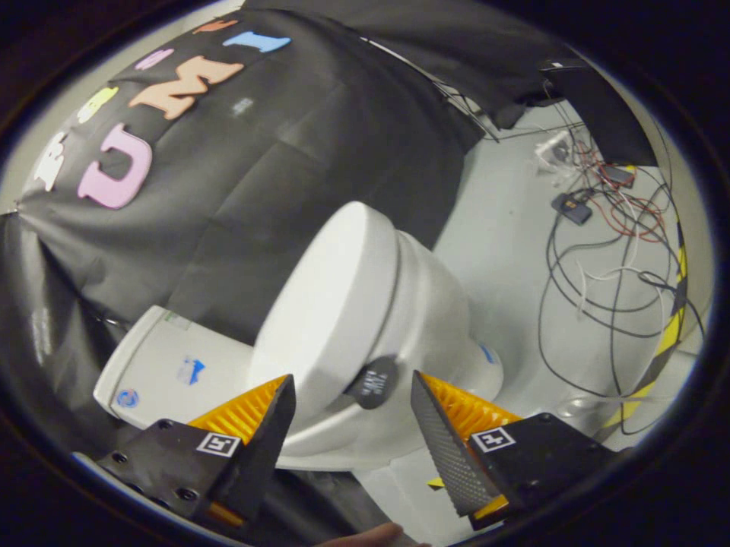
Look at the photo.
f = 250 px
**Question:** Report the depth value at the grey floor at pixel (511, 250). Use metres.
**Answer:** 0.580 metres

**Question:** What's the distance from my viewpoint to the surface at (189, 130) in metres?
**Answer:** 0.471 metres

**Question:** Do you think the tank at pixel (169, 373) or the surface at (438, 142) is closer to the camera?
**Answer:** the tank at pixel (169, 373)

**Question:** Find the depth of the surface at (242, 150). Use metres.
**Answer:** 0.557 metres

